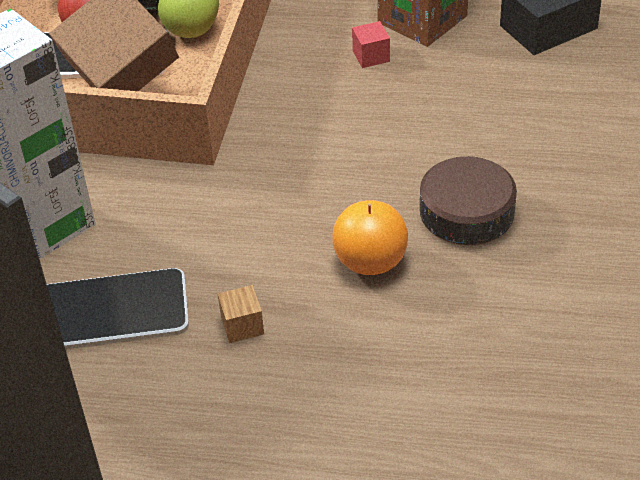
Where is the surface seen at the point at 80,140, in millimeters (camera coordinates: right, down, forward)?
(-228, -95, 1248)

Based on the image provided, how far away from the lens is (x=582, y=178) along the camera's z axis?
47.51 inches

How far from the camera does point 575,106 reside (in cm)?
127.6

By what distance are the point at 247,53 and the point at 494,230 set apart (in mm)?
344

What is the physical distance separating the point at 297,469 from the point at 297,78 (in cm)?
46.7

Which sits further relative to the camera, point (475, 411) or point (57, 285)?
point (57, 285)

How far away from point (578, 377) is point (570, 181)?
226 millimetres

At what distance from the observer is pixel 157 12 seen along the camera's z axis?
1.405 m

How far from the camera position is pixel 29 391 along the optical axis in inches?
27.35

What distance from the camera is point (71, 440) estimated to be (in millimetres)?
693

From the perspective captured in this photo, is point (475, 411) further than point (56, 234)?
No

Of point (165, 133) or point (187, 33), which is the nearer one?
point (165, 133)

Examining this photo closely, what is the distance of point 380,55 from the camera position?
1326 millimetres

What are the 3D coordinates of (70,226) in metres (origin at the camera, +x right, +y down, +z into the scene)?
(-0.222, -0.012, 1.168)

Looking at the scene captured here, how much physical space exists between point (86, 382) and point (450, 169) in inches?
14.56

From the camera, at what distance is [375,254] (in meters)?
1.096

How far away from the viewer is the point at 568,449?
1003 mm
